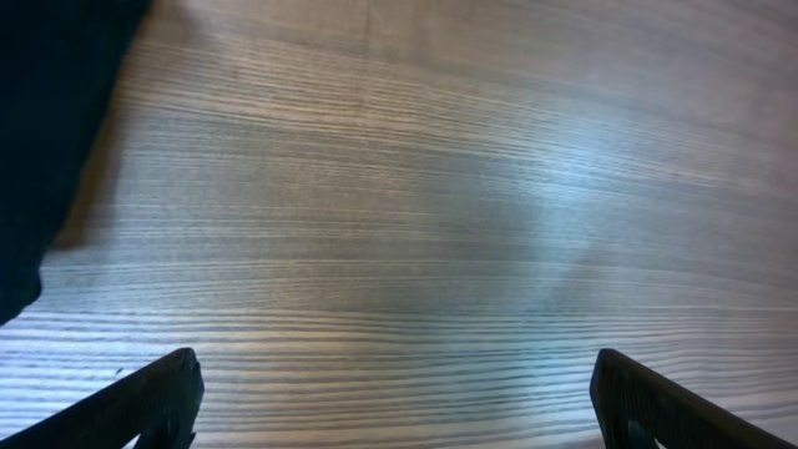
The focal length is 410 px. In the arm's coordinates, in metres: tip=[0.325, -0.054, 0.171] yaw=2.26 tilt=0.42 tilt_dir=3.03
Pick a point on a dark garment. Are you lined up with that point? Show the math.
Dark garment: pixel (65, 36)
Going straight down, the gripper lands at: (314, 231)
Offset right in the picture ≈ -0.111 m
Offset up in the picture ≈ 0.101 m
Picture right, in the arm's axes = (cos(yaw), sin(yaw)) = (cos(2.26), sin(2.26)) = (-0.636, 0.772)
Picture up, in the arm's axes = (-sin(yaw), cos(yaw)) = (-0.772, -0.636)
Move = offset right · picture right + offset up · picture up = -0.111 · (-0.636, 0.772) + 0.101 · (-0.772, -0.636) = (-0.007, -0.150) m
New position = tip + move = (0.325, -0.054) + (-0.007, -0.150) = (0.318, -0.204) m
Distance to move = √((-0.007)² + (-0.150)²) = 0.150 m
Lined up (within 0.02 m)? 0.150 ≥ 0.02, so no
